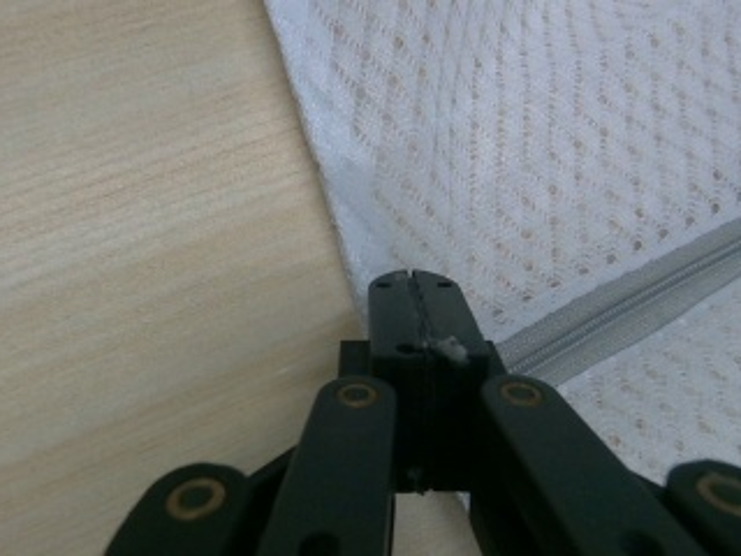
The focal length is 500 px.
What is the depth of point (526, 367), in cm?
11.7
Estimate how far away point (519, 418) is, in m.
0.065
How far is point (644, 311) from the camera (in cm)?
12.9
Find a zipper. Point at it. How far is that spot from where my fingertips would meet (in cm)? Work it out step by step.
Where the fingertips would meet: at (413, 311), depth ~ 11.4 cm
Zipper: at (691, 260), depth ~ 13.3 cm
Forward = object depth - fingertip depth = 13.3 - 11.4 = 1.9 cm
Right of the fingertips ~ 7.6 cm
Down from the fingertips ~ -1.2 cm
Distance = sqrt(forward**2 + right**2 + down**2) = sqrt(1.9**2 + 7.6**2 + (-1.2)**2) = 7.9 cm
